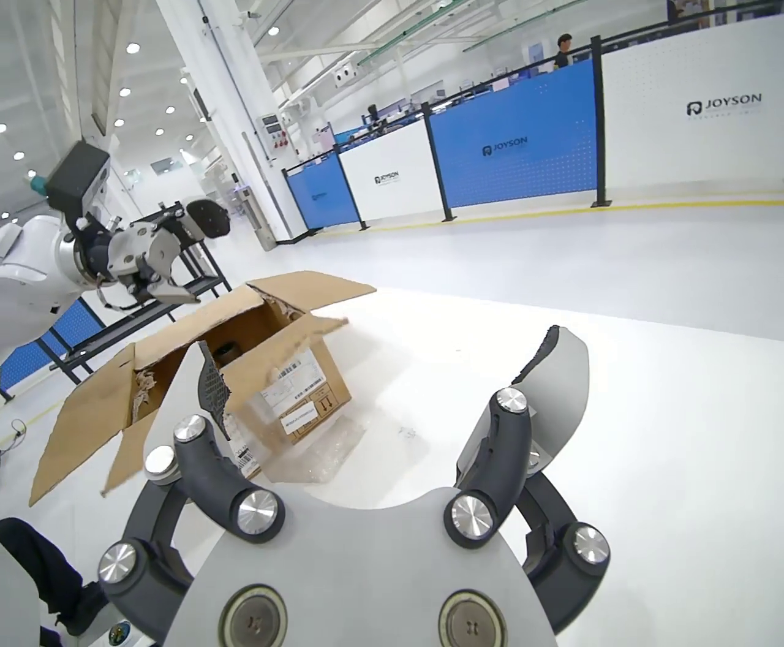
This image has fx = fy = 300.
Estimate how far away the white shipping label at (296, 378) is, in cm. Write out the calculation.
Physical span ≈ 7.8 cm
Edges: (267, 402), (317, 363)
Span in the image = √((317 − 267)² + (402 − 363)²) = 63 px
Depth = focal length × physical span / span in the image = 300 × 7.8 / 63 = 37.1 cm
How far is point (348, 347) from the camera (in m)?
0.59
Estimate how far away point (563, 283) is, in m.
1.59
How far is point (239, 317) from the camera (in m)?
0.61
